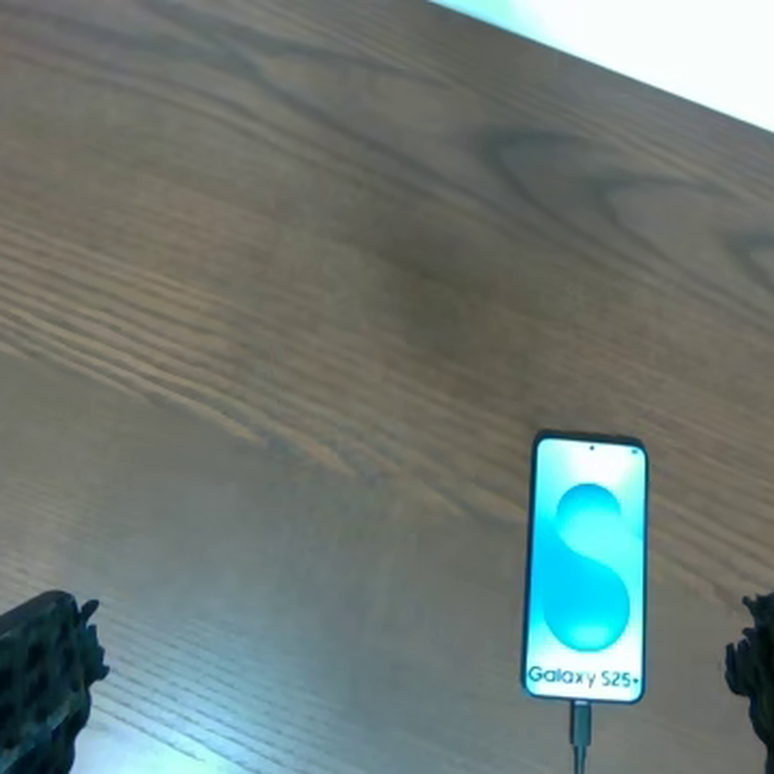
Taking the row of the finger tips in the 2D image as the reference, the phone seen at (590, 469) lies above it.
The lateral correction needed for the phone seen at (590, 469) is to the right.
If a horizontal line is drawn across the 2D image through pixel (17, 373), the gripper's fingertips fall below it.
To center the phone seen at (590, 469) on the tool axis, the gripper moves 11.4 cm right and 17.1 cm down.
